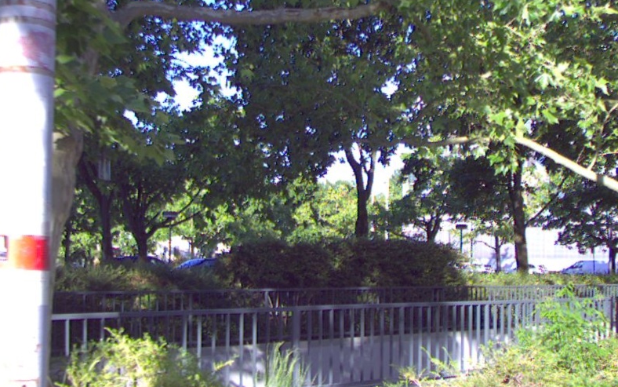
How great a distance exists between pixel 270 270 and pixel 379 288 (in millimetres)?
3311

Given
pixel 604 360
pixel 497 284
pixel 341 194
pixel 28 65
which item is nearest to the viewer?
pixel 28 65

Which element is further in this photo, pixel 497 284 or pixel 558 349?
pixel 497 284

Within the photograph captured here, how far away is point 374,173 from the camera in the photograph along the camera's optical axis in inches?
893

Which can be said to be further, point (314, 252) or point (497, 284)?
point (497, 284)

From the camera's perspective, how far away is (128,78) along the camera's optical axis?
4.74 metres

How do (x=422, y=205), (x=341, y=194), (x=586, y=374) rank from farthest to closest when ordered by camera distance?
1. (x=341, y=194)
2. (x=422, y=205)
3. (x=586, y=374)

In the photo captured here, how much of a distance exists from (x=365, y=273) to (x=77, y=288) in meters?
6.90

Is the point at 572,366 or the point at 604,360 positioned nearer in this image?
the point at 572,366

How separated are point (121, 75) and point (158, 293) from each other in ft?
26.8

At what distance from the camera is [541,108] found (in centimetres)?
717

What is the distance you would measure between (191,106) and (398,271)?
6.15 metres

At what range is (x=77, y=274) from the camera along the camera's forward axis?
12.6 metres

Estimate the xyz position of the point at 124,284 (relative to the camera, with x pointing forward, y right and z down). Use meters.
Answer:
(12.86, -3.13, 1.48)

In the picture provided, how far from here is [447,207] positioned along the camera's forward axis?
1445 inches

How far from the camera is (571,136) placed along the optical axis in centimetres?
2948

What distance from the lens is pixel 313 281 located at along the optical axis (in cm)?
1476

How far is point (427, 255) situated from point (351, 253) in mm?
1598

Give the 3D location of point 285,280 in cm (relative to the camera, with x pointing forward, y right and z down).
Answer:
(1485, -47, 162)

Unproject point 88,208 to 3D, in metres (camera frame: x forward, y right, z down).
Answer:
(36.18, -10.46, 0.67)

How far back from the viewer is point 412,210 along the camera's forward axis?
37.8 meters

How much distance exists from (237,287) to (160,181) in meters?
18.5

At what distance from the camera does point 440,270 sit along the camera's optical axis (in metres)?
16.7
